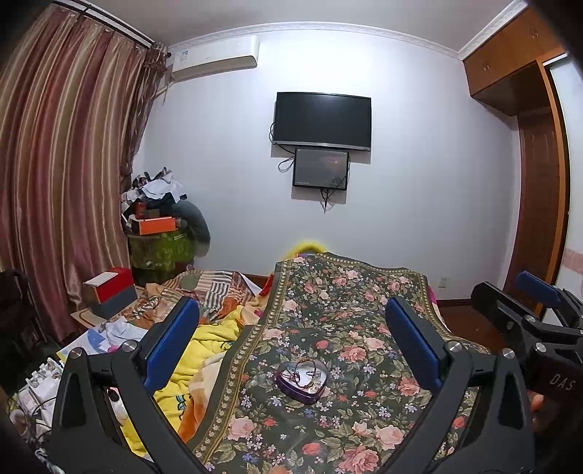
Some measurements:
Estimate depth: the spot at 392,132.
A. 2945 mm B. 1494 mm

B

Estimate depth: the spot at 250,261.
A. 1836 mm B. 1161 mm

A

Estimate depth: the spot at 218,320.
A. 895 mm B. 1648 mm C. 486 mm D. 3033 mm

A

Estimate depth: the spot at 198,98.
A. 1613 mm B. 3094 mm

A

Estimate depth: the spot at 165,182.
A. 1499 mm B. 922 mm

A

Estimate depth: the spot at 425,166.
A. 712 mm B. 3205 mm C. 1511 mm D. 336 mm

C

